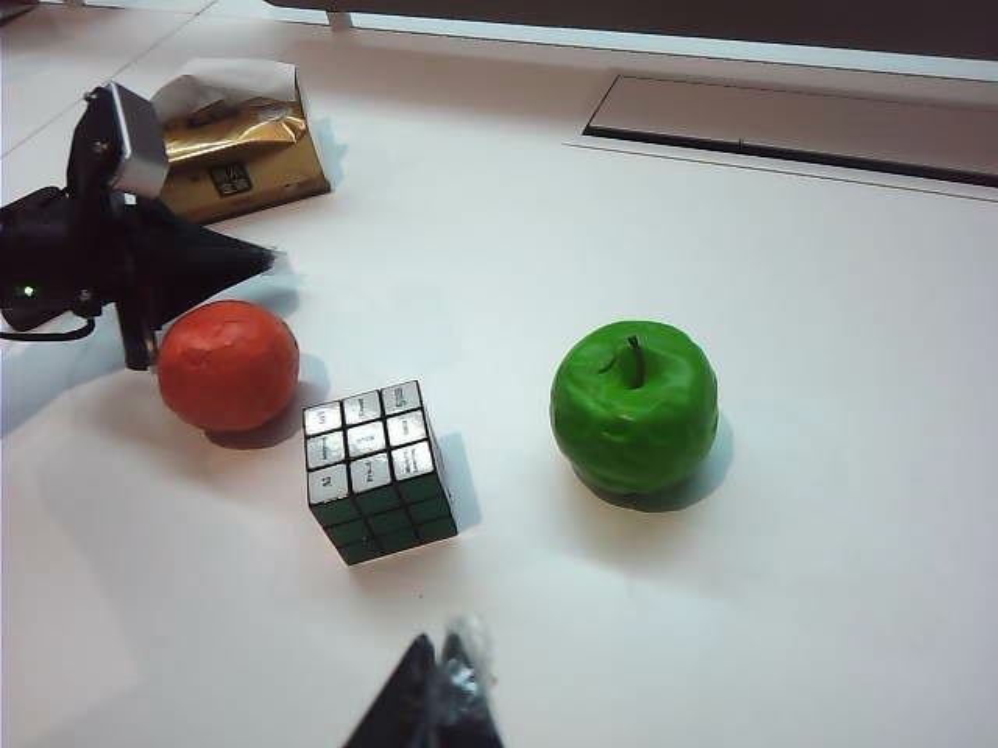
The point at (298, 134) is 0.052 m above the tabletop.
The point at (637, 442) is 0.058 m above the tabletop.
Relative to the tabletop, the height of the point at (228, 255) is 0.045 m.
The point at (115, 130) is 0.152 m above the tabletop.
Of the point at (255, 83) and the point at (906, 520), the point at (906, 520) is lower.
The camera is 0.317 m above the tabletop.
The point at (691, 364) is 0.068 m above the tabletop.
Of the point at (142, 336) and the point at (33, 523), the point at (142, 336) is higher.
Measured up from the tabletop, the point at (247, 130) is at 0.059 m.
